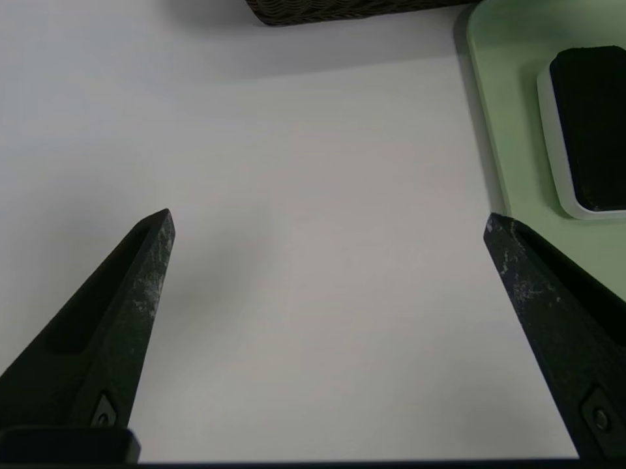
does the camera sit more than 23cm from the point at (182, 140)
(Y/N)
Y
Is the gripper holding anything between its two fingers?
No, there is nothing between the gripper's fingers.
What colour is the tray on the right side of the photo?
Light green
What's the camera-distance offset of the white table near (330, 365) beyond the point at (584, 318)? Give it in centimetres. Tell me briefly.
21.4cm more distance.
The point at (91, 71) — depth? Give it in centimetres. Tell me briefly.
Somewhere near 36.5cm.
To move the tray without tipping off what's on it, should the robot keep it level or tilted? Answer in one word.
Level
